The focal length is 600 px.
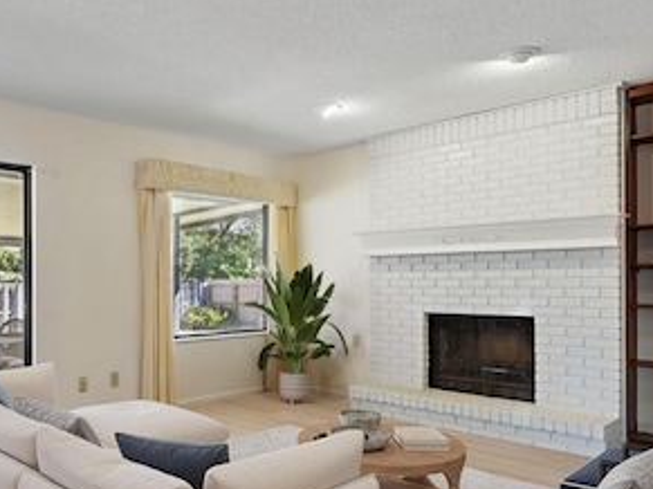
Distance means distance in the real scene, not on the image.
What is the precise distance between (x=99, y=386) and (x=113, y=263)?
108 centimetres

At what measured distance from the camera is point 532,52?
3.97m

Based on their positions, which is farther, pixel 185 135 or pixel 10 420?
pixel 185 135

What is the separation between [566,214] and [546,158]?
48cm

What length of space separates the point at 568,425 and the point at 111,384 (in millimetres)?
3590

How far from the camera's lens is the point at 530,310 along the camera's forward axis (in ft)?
17.0

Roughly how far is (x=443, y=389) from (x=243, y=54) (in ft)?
11.6

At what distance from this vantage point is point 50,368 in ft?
11.3

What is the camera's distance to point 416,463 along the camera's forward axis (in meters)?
2.83

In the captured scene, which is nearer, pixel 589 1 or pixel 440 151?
pixel 589 1

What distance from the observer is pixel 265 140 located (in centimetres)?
598

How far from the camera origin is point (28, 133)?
14.6 ft

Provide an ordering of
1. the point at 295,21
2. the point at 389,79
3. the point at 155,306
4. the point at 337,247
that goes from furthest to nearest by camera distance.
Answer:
1. the point at 337,247
2. the point at 155,306
3. the point at 389,79
4. the point at 295,21

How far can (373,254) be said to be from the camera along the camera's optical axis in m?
6.00

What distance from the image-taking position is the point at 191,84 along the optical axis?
4.18 metres

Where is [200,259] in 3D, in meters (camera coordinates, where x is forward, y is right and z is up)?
(6.16, -1.37, -0.17)

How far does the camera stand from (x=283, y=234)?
21.8 feet

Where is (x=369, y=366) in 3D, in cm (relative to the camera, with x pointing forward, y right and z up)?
(607, 37, -124)

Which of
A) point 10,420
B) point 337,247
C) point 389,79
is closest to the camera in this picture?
point 10,420

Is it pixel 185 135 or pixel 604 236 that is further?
pixel 185 135

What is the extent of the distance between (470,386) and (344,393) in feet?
4.37

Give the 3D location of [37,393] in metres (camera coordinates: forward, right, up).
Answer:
(3.30, -1.75, -0.90)

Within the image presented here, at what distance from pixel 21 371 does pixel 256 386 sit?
3371mm
